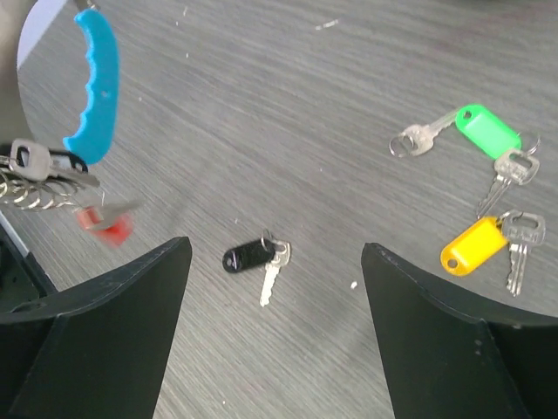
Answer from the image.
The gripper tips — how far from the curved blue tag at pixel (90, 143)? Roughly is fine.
The fingertips are 18 centimetres from the curved blue tag at pixel (90, 143).
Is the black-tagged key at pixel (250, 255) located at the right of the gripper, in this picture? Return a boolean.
False
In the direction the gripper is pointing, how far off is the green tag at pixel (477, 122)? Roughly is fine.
Around 12 centimetres to go.
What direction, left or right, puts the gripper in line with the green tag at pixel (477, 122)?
Right, no doubt.
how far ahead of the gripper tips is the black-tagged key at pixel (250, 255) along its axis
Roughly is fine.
7 centimetres or so.
